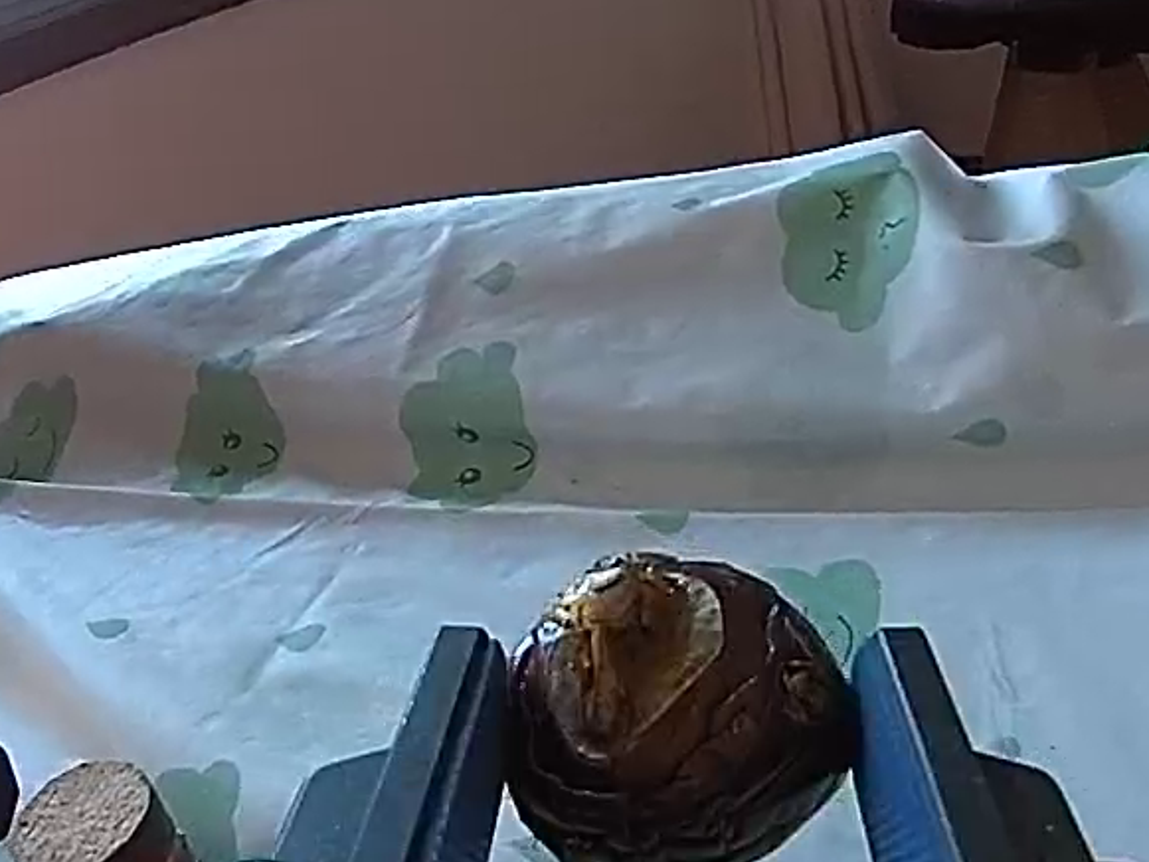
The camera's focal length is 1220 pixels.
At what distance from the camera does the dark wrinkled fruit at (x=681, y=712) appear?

~11.2 cm

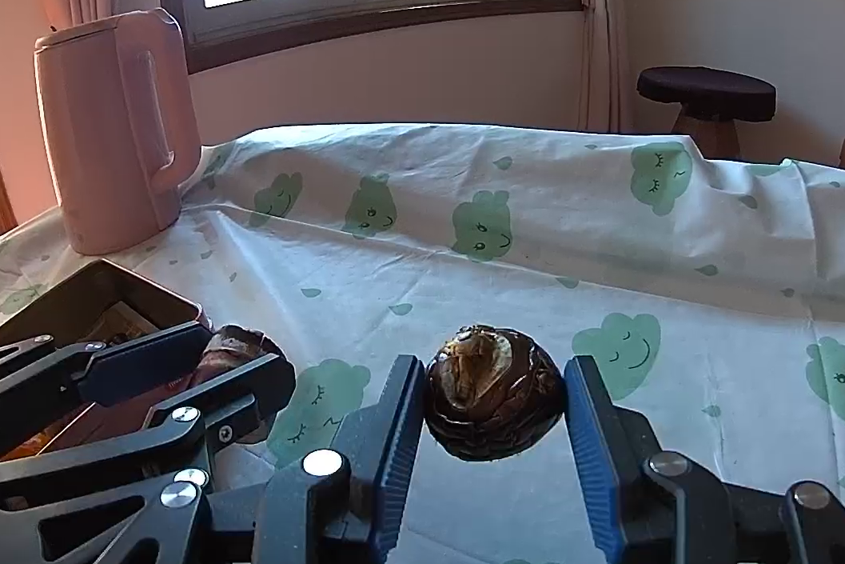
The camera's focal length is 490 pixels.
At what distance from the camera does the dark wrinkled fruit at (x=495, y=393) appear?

~10.9 cm

